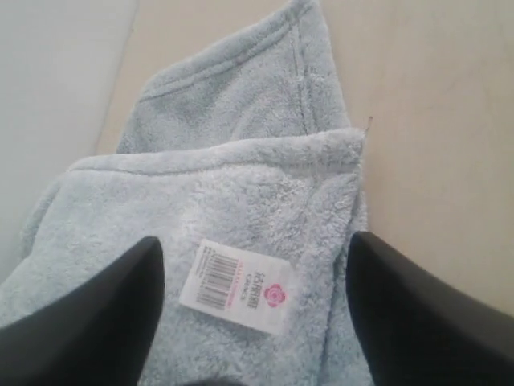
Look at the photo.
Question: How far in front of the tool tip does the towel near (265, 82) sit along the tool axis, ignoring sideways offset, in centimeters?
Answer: About 14.1 cm

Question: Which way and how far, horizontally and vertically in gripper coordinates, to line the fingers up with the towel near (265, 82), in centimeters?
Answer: Right: 0.4 cm, up: 4.1 cm

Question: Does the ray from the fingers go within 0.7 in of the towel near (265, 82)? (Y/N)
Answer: N

